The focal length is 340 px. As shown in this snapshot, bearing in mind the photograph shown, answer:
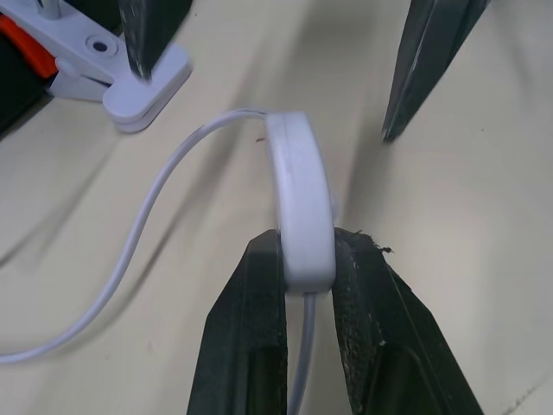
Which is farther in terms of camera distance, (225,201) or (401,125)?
(225,201)

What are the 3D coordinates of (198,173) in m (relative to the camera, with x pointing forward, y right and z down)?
(0.184, -0.042, -0.019)

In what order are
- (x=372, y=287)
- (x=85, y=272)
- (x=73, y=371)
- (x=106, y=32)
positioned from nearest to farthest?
(x=372, y=287) → (x=73, y=371) → (x=85, y=272) → (x=106, y=32)

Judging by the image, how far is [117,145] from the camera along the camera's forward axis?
8.17 inches

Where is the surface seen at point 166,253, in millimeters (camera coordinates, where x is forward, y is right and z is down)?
(161, -52, 21)

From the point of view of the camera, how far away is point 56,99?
242 mm

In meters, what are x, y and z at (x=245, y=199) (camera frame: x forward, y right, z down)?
(0.170, -0.015, -0.005)

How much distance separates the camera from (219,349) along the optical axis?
2.40 inches

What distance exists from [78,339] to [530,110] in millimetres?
243

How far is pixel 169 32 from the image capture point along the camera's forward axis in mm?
95

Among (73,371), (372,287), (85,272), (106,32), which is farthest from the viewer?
(106,32)

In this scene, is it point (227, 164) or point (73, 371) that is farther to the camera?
point (227, 164)

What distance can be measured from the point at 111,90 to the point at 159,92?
0.091 feet

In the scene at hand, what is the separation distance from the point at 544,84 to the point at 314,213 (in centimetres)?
18.1

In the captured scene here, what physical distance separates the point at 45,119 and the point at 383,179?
22.7 centimetres

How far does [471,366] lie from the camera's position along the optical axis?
0.119m

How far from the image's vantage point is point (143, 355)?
0.137 metres

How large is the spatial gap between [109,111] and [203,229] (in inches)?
3.88

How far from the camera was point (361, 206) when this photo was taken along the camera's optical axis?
0.519 ft

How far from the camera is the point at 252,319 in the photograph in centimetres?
6.4

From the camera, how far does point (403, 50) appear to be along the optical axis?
9.1cm

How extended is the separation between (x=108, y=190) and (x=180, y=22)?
0.121 meters
